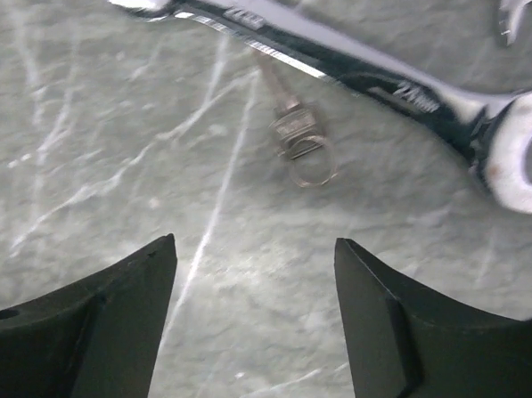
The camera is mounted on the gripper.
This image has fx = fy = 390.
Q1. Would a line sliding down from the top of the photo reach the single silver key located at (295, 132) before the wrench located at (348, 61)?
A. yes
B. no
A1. B.

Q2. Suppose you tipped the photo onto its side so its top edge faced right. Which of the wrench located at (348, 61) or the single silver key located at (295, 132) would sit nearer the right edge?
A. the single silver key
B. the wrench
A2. B.

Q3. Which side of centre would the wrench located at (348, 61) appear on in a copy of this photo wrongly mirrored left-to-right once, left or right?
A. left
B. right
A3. A.

